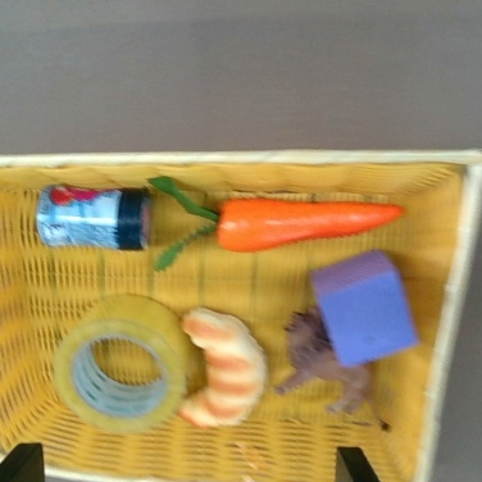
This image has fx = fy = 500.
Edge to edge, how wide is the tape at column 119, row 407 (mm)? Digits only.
109

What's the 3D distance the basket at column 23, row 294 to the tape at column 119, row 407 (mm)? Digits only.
135

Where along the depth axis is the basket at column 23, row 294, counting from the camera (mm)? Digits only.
450

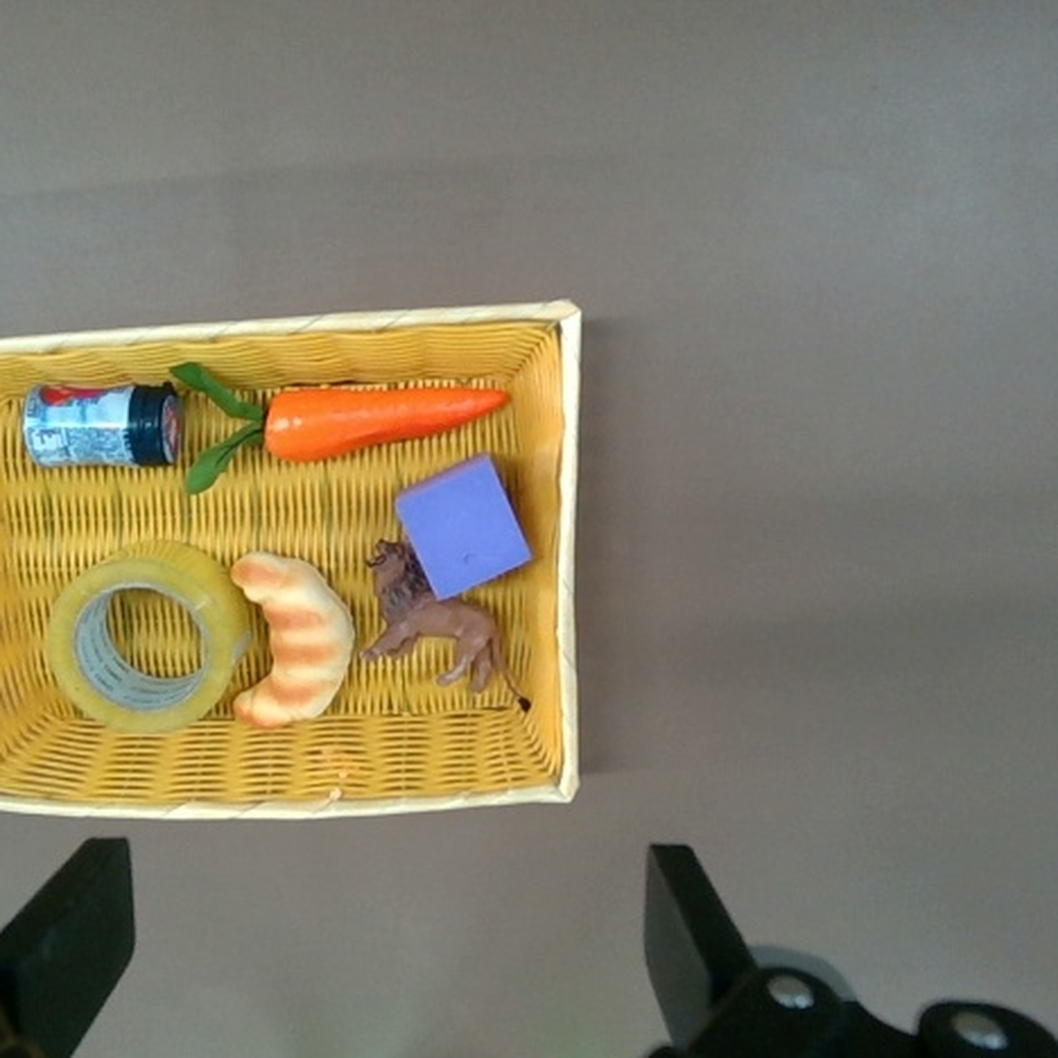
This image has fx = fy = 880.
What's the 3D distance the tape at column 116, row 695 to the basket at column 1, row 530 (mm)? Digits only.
131

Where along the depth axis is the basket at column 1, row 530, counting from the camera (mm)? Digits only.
556

